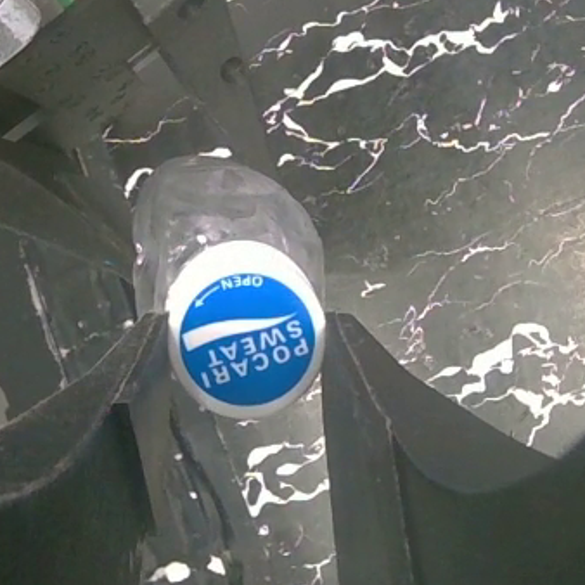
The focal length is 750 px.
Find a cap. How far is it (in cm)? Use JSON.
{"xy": [244, 314], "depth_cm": 13.1}
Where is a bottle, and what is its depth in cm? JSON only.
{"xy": [229, 253], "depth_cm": 13.5}
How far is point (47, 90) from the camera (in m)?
0.218
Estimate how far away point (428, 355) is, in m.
0.458
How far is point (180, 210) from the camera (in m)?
0.178
